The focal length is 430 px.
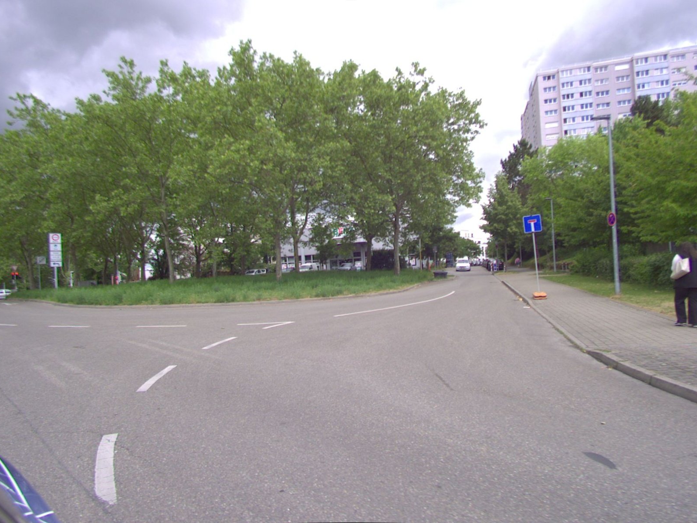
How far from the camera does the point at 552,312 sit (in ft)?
42.3

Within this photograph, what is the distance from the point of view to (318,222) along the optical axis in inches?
1938

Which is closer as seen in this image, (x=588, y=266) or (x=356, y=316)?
(x=356, y=316)

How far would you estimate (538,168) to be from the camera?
43.3 metres

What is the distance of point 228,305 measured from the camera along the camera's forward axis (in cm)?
1802

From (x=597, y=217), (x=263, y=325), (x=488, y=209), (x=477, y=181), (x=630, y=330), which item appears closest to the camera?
(x=630, y=330)

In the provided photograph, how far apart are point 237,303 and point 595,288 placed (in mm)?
15640

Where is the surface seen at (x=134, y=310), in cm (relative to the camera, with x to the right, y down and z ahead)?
(-881, 195, 1806)

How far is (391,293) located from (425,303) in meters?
5.97

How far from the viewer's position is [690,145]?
1317 cm

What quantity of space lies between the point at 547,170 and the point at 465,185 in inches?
653

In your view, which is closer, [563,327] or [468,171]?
[563,327]

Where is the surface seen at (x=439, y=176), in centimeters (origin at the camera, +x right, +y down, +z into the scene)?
(599, -544, 2856)

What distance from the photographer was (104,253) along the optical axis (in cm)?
6150

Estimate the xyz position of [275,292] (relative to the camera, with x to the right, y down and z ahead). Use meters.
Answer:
(-3.66, 1.54, 22.08)

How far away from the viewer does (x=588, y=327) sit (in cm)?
961

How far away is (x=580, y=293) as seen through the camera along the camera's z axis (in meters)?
17.3

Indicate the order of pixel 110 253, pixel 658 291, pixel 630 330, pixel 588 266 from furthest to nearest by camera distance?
pixel 110 253 → pixel 588 266 → pixel 658 291 → pixel 630 330

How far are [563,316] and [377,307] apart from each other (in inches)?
264

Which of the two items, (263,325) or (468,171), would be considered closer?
(263,325)

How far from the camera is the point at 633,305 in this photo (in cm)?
1217

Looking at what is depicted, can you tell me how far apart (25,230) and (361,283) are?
26.0 metres

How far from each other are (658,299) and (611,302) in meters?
1.19
